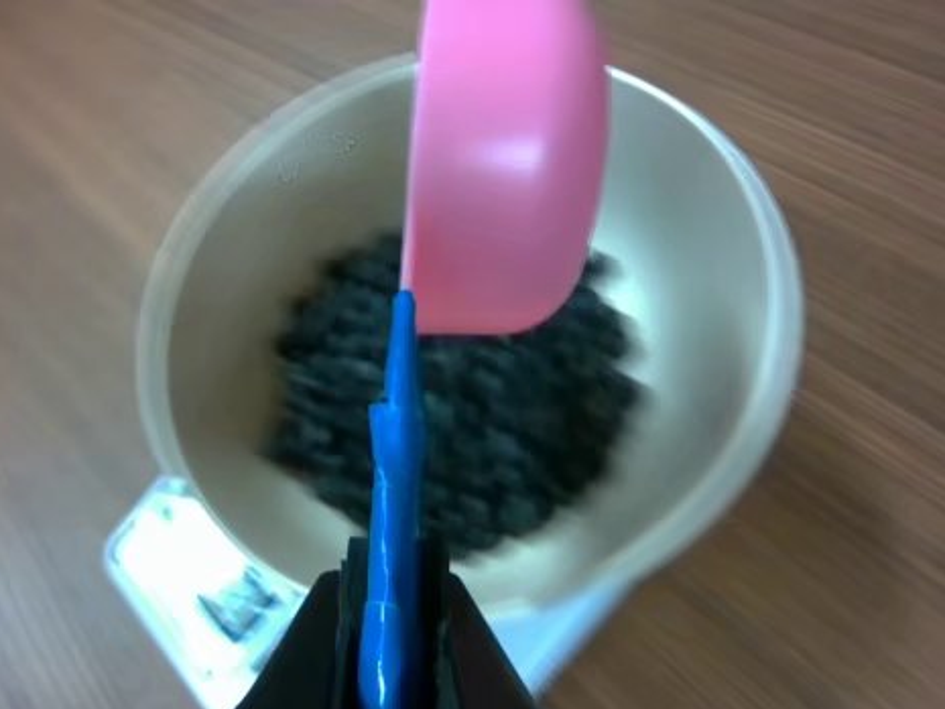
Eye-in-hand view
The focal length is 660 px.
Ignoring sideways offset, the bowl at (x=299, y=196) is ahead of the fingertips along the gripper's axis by 15.7cm.
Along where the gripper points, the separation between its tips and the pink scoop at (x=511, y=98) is 4.0cm.
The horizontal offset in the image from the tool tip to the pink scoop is 1.8cm to the right.
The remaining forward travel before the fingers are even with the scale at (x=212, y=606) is 11.2cm.
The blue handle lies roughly 2.5cm from the fingertips.
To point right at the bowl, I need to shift 3.3cm to the left and 3.0cm up.
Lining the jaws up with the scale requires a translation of 6.8cm to the left and 11.1cm down.
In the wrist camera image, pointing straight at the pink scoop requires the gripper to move up.
